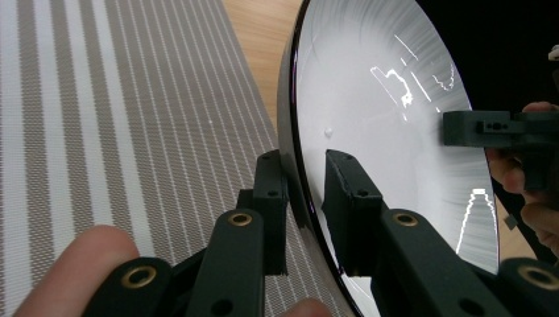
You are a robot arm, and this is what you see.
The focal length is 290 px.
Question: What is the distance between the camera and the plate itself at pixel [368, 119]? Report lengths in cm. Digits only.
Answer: 17.4

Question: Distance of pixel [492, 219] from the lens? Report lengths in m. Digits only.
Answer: 0.183

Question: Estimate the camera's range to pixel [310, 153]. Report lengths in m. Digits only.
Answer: 0.129

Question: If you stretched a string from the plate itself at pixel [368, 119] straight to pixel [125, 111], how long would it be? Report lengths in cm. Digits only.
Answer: 19.8

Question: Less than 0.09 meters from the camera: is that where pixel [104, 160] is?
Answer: No

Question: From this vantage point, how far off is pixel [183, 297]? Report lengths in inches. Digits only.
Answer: 2.4

